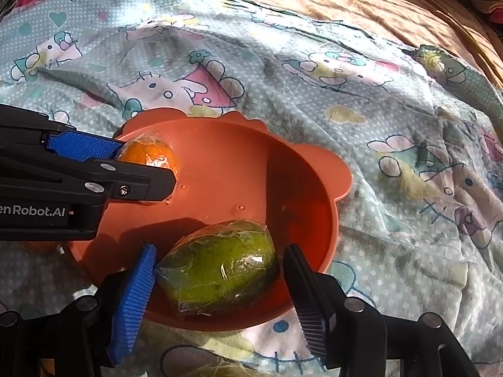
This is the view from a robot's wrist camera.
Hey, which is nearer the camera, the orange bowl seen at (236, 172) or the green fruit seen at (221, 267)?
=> Looks like the green fruit.
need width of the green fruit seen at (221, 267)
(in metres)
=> My estimate is 0.051 m.
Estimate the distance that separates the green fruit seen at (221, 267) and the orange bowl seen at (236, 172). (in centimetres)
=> Roughly 8.8 cm.
